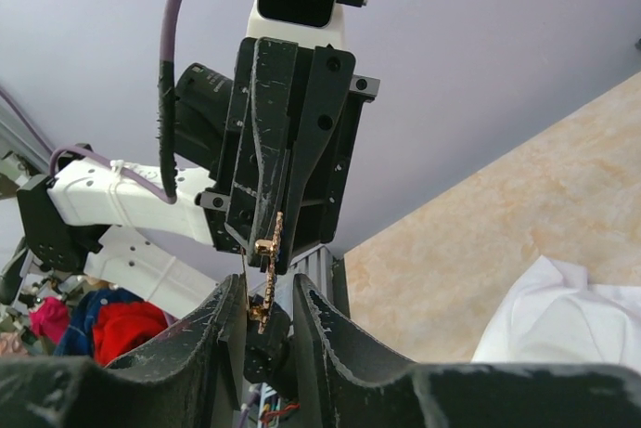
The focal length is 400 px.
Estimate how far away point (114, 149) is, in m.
0.738
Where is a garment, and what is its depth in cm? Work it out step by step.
Pixel: (50, 319)
Endpoints: (39, 336), (59, 301)
Apparent size = √((59 − 39)² + (336 − 301)²) = 40 px
Actual size ≈ 28.2 cm
Distance from the camera = focal length × actual size ÷ apparent size = 400 × 28.2 ÷ 40 = 282.0 cm
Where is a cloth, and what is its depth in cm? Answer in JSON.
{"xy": [566, 320], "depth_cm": 27.3}
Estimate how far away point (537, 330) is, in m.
0.295
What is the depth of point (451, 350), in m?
0.447
